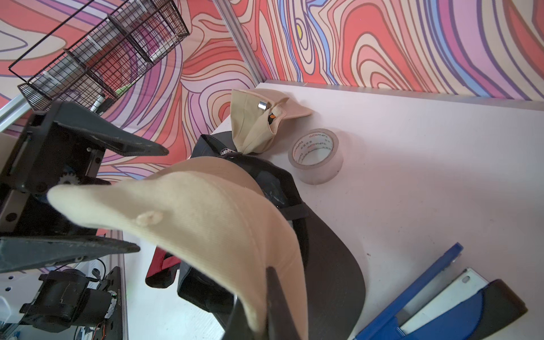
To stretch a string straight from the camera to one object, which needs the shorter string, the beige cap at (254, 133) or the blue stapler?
the blue stapler

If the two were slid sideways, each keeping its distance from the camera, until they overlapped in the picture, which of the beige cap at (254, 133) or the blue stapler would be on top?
the blue stapler

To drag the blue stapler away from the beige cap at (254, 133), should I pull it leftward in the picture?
no

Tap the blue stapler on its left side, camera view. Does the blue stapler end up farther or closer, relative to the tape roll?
farther

